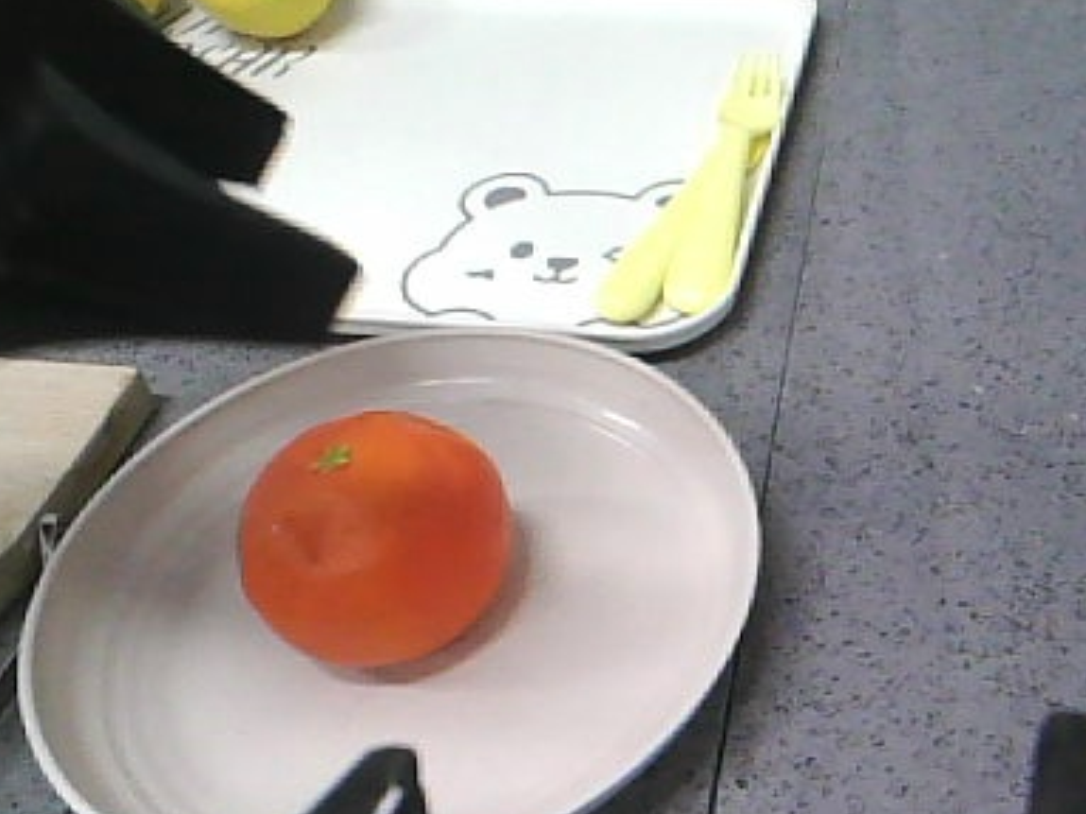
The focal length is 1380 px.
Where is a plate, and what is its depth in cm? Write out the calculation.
Location: (188, 733)
Endpoints: (30, 613), (753, 595)
Apparent size = sqrt((753 - 30)**2 + (613 - 595)**2) = 723 px
Actual size ~ 19.2 cm
Depth = focal length * actual size / apparent size = 1380 * 19.2 / 723 = 36.6 cm
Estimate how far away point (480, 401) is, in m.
0.450
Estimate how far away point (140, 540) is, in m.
0.414
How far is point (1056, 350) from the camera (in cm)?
45.2
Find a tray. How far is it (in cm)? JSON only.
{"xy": [494, 123], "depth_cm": 59.2}
